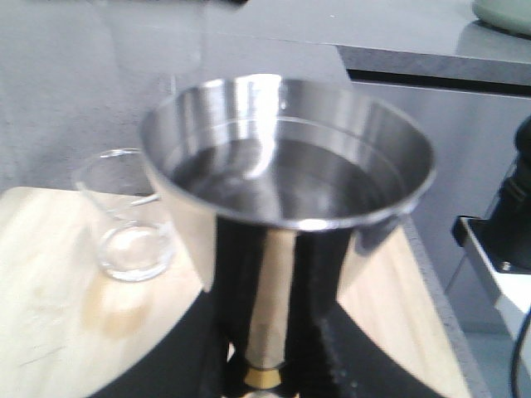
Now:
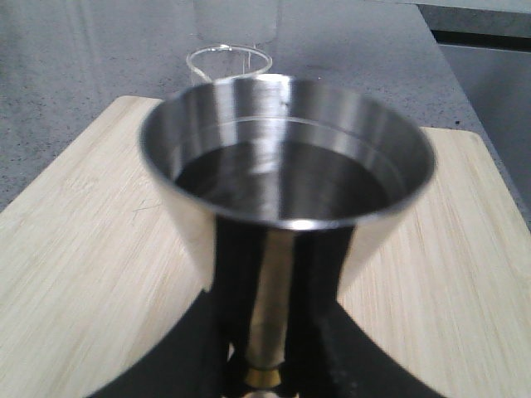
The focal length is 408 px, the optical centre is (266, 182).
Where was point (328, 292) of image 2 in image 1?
on the gripper
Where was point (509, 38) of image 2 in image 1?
[422, 77]
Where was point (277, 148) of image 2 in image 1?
moved
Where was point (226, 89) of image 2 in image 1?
moved
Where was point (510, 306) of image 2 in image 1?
out of view
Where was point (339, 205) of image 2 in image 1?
moved
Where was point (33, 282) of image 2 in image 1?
out of view
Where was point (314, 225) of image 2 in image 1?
moved
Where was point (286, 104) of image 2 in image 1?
moved
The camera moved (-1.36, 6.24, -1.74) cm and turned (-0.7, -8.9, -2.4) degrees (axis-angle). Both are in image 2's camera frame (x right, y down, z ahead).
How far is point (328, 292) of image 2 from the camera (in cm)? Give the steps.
Same point in image 1: it moves with the camera, so can't triangulate
Estimated depth ≈ 6.7 cm
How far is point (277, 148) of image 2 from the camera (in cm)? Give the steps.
Same point in image 1: it moved, so can't triangulate
Estimated depth ≈ 10.2 cm
